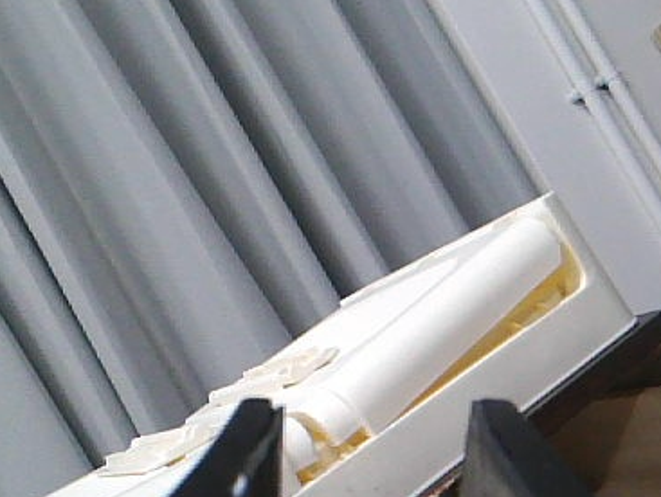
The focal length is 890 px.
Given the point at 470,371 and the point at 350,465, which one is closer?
the point at 350,465

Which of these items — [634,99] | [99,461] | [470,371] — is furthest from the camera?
[634,99]

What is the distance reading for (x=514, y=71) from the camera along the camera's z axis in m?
1.089

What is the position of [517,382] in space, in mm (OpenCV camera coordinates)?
(79, 56, 374)

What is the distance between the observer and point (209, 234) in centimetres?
89.2

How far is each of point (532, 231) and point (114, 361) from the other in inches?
20.80

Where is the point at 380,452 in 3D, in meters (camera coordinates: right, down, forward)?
(0.020, 0.078, 0.344)

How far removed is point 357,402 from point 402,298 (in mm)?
101

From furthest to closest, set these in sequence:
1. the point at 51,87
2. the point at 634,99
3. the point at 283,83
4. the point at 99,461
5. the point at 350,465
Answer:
the point at 634,99
the point at 283,83
the point at 51,87
the point at 99,461
the point at 350,465

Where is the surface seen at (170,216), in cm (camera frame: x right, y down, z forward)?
(-15.7, -3.1, 88.1)

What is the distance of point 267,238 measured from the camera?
3.090ft

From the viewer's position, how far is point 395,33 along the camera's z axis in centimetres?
108.1

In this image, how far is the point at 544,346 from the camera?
1.258ft

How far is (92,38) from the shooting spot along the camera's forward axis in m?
0.885

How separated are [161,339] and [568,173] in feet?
1.763

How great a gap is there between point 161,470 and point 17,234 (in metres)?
0.543

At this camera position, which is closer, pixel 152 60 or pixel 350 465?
pixel 350 465

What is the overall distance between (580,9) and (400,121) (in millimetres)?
304

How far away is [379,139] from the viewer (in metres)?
1.044

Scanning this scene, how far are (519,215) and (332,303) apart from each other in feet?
1.763

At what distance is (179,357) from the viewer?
0.887 metres

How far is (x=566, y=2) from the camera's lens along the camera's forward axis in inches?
42.99

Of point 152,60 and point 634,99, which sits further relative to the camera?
point 634,99
